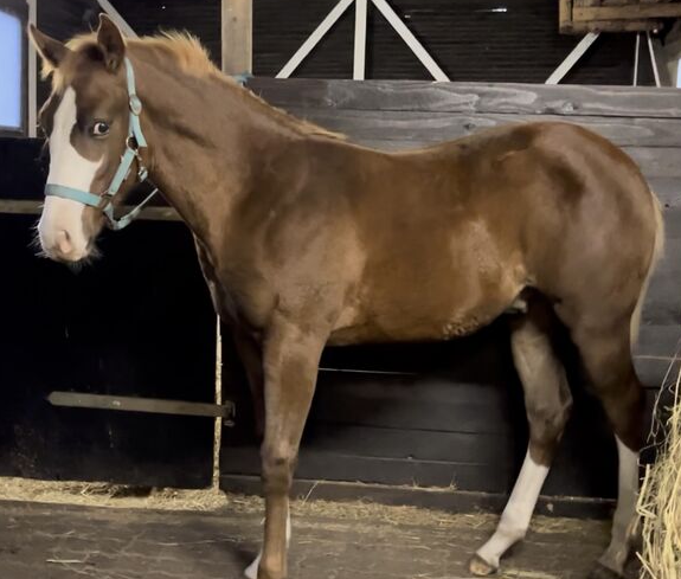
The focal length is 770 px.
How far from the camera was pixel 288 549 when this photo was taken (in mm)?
2496

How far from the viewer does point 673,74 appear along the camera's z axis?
5.10 meters

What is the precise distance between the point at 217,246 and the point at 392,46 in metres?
4.41

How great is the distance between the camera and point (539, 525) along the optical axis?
2.76 m

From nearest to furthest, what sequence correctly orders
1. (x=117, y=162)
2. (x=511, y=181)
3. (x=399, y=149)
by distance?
(x=117, y=162) < (x=511, y=181) < (x=399, y=149)

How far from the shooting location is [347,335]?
2.22m

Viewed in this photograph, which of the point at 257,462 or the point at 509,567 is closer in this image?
the point at 509,567

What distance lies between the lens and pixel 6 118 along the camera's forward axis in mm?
5247

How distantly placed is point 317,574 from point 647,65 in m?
4.56

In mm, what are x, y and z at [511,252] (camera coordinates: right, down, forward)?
(498, -107, 2241)

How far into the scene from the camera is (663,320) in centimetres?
267

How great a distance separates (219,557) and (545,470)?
42.9 inches

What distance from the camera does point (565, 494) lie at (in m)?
2.82

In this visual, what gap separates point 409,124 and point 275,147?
69 cm

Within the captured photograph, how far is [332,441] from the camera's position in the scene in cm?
287

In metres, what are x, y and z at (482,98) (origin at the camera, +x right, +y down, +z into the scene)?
(0.48, -0.65, 2.62)

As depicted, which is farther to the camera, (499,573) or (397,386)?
(397,386)

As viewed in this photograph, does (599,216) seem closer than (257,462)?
Yes

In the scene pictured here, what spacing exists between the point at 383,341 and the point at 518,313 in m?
0.50

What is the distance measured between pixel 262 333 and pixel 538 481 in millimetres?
1082

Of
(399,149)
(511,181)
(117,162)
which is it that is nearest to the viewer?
(117,162)

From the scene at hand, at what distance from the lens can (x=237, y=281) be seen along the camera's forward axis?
2042mm

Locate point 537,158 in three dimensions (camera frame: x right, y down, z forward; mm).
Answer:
(575, -384, 2246)
